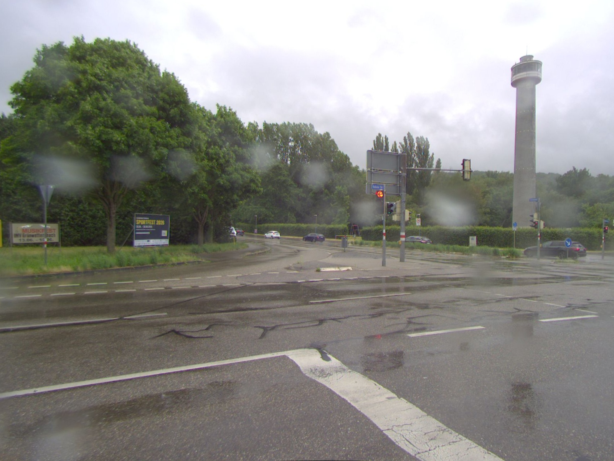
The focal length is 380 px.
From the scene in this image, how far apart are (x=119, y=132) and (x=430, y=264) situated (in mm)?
16054

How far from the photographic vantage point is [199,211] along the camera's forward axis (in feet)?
104

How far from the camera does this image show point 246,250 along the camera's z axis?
1038 inches

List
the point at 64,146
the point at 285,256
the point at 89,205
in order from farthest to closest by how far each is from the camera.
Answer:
1. the point at 89,205
2. the point at 285,256
3. the point at 64,146

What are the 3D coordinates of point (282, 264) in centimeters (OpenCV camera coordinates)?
(-105, 140, 1621)

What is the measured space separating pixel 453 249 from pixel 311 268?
75.9 feet

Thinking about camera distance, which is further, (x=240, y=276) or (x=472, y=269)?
(x=472, y=269)

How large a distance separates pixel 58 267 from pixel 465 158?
21986 mm

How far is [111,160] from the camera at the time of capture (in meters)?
20.7

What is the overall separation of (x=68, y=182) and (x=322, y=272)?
17.8m

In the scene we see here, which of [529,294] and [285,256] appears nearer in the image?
[529,294]

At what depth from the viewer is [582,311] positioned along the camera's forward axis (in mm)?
6987

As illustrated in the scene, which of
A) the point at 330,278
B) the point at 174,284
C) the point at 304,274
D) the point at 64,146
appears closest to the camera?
the point at 174,284

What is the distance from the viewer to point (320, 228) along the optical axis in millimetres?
75290

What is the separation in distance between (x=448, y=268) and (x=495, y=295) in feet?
24.9

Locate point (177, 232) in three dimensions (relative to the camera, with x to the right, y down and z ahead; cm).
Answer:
(-1414, 22, 4202)

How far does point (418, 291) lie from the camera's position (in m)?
9.59

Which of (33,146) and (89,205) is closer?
(33,146)

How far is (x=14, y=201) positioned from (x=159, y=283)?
115 ft

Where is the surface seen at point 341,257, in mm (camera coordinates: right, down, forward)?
(1988, 1447, 21259)

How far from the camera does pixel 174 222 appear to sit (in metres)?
45.2

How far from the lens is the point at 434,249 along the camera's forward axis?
120 feet

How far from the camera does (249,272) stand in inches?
532
